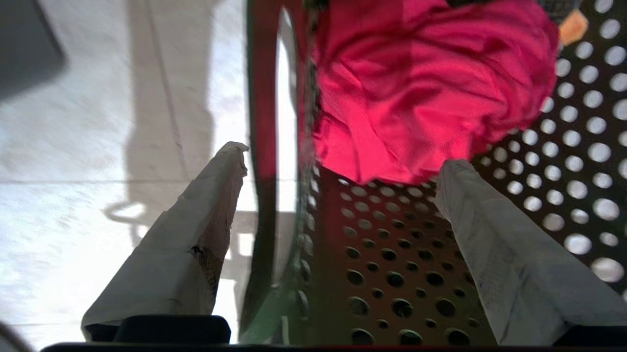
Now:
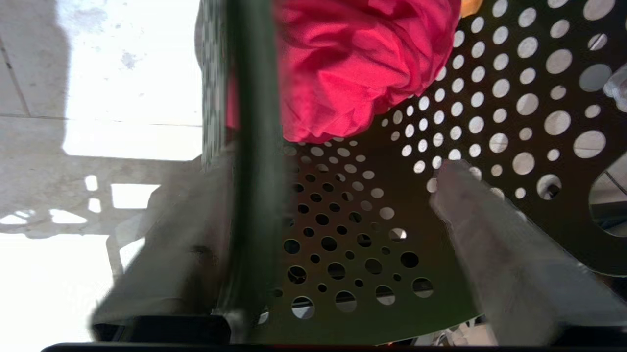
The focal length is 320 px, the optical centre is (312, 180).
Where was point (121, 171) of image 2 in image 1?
[247, 223]
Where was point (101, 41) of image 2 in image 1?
[237, 118]
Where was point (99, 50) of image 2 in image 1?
[236, 125]
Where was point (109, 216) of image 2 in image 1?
[237, 263]
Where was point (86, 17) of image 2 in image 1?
[229, 103]
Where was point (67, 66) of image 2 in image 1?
[214, 140]
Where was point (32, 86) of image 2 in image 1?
[190, 158]
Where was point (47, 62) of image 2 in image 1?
[201, 139]
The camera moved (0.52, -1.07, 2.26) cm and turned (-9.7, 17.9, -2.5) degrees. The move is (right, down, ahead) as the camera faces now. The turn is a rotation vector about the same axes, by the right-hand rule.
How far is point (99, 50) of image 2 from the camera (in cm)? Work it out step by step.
Same point in image 1: (236, 125)
Lens distortion: small
With the camera's turn undone = (236, 125) rotated by (9.7, -17.9, 2.5) degrees = (115, 48)
Shift in x = 115 − 99 = 16 px
Pixels from centre = 115 − 312 = -197 px
Depth = (focal length × move right − pixels from centre × move ahead) / shift = (320 × 0.52 − (-197) × 2.26) / 16 = (166.4 − (-445.22)) / 16 = 611.62 / 16 = 38.2 cm
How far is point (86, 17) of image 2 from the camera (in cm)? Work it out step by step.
Same point in image 1: (229, 103)
Lens distortion: small
With the camera's turn undone = (229, 103) rotated by (9.7, -17.9, 2.5) degrees = (104, 18)
Shift in x = 104 − 86 = 18 px
Pixels from centre = 104 − 312 = -208 px
Depth = (focal length × move right − pixels from centre × move ahead) / shift = (320 × 0.52 − (-208) × 2.26) / 18 = (166.4 − (-470.08)) / 18 = 636.48 / 18 = 35.4 cm
